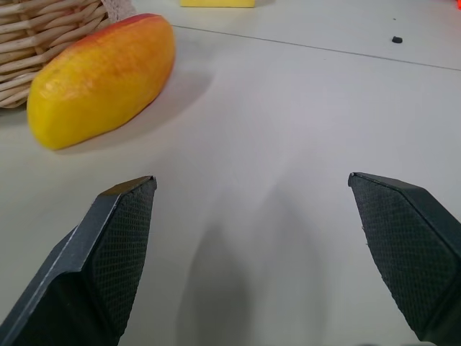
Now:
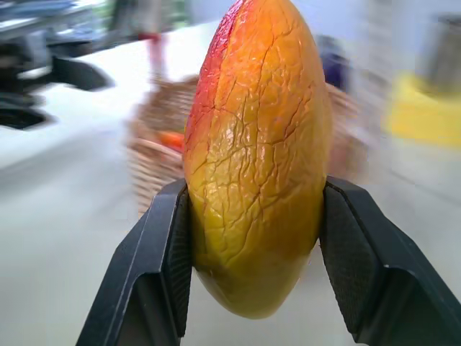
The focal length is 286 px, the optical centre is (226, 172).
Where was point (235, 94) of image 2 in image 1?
moved
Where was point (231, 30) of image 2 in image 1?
moved
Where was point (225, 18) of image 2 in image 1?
out of view
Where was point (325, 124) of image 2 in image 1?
moved
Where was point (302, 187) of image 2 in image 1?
moved
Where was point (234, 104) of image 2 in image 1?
moved
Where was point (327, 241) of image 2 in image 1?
on the gripper
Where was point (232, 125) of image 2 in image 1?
moved
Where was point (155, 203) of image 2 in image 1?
on the gripper
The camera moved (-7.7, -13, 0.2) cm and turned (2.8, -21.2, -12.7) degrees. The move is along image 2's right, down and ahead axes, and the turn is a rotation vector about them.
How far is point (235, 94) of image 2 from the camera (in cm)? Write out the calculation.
Match in image 1: it moved, so can't triangulate
Depth ≈ 7.4 cm
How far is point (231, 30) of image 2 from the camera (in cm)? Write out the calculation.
Match in image 1: it moved, so can't triangulate
Depth ≈ 8.2 cm
